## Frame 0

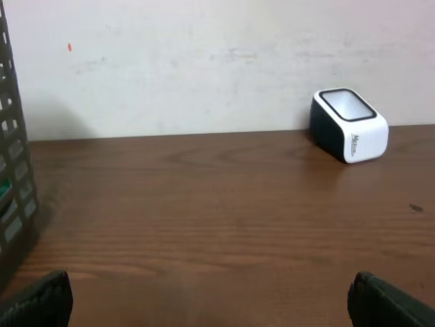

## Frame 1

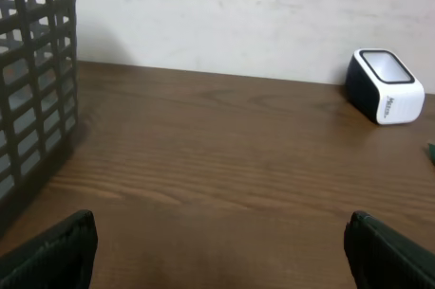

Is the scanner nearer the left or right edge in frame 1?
right

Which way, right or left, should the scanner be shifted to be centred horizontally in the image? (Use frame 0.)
left

